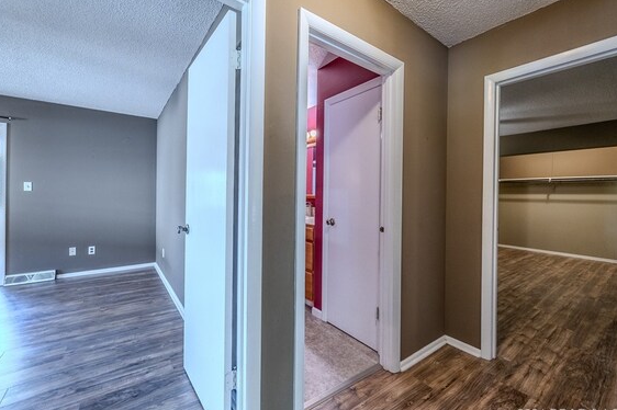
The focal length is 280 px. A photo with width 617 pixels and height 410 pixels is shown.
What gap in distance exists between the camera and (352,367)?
1.91m

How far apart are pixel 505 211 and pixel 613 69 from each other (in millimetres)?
4156

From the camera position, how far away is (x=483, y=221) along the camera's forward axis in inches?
75.5

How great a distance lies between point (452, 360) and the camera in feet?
6.46

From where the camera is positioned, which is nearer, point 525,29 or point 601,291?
point 525,29

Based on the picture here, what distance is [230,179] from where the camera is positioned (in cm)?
126

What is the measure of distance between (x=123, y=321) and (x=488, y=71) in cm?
364

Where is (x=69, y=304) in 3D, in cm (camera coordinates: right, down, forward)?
(-245, 101, 306)

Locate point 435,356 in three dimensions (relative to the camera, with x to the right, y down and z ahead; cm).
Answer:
(93, 110, 202)

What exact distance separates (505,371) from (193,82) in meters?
2.78

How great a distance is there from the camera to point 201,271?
160 centimetres

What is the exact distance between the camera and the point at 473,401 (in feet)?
5.15

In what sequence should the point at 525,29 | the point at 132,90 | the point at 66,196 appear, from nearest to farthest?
1. the point at 525,29
2. the point at 132,90
3. the point at 66,196

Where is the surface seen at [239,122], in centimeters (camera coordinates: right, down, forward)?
(-30, -37, 124)

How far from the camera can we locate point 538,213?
545 cm

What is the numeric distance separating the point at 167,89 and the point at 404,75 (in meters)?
2.69

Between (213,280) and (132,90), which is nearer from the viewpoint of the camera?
(213,280)

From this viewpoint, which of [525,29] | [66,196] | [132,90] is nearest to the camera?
[525,29]

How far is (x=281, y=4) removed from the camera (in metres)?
1.22

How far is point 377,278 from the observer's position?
2.04 meters

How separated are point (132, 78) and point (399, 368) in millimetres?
3559

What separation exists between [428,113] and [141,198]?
4271 mm

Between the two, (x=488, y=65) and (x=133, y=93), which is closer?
(x=488, y=65)
